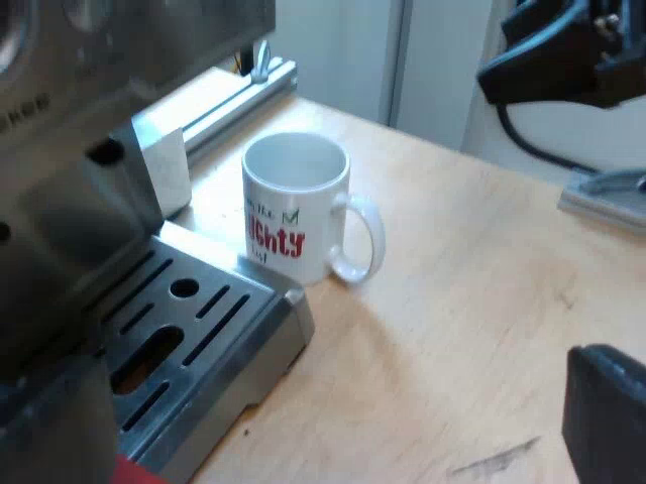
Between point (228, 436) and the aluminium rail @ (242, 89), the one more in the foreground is point (228, 436).
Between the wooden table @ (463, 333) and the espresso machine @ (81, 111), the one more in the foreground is the espresso machine.
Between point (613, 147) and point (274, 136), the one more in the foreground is point (274, 136).
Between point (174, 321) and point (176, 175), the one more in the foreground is point (174, 321).
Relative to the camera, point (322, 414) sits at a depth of 40.6 cm.
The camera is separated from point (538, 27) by 37.3 cm.
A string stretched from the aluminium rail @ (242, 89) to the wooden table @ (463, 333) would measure 36.5 cm.
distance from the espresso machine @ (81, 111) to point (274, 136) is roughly 27.3 cm
